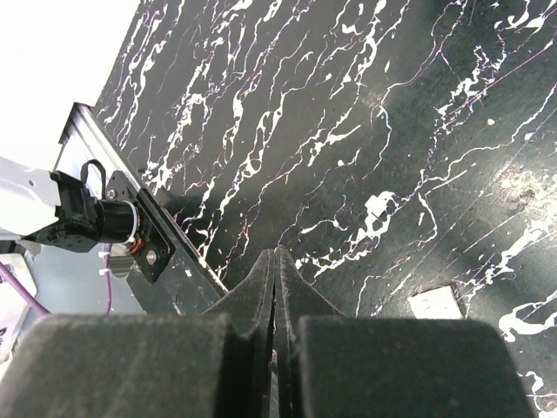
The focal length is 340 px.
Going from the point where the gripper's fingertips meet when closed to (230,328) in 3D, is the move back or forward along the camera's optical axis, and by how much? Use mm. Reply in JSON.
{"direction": "back", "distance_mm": 112}

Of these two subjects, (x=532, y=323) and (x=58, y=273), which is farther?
(x=58, y=273)

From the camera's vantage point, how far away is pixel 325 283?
329 millimetres

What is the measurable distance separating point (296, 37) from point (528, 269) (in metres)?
0.308

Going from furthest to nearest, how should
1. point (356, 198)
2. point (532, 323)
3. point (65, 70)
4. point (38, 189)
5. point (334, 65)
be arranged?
point (65, 70) → point (38, 189) → point (334, 65) → point (356, 198) → point (532, 323)

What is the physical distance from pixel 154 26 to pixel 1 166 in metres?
0.323

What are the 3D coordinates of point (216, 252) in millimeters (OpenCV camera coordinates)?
(-76, 49, 417)

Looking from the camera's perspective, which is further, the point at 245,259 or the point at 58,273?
the point at 58,273

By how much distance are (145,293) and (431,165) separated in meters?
0.416

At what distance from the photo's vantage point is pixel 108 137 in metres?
0.587

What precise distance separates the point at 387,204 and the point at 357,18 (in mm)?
184

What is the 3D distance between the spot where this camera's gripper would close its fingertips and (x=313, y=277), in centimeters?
19.6

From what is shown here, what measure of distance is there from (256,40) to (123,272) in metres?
0.390

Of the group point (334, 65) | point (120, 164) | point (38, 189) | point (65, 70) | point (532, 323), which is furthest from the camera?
point (65, 70)

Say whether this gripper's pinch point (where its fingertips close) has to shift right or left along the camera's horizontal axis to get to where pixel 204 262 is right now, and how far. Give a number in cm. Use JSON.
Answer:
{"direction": "left", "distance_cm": 9.3}

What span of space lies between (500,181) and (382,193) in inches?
3.53

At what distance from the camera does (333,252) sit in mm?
326

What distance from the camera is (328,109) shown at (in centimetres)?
34.0

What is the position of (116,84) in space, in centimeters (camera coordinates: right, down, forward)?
(-28.0, -22.1, 58.2)

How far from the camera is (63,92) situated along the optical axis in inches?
24.82

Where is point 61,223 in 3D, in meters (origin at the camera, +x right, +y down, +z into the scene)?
(-0.251, 0.013, 0.391)

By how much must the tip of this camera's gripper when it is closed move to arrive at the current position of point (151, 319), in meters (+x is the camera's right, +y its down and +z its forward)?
(-0.011, -0.009, -0.116)

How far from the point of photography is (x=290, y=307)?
0.083 m

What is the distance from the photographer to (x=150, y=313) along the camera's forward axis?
48.5cm

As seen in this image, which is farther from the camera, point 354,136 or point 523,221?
point 354,136

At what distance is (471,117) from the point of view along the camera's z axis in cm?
26.5

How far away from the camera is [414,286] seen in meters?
0.281
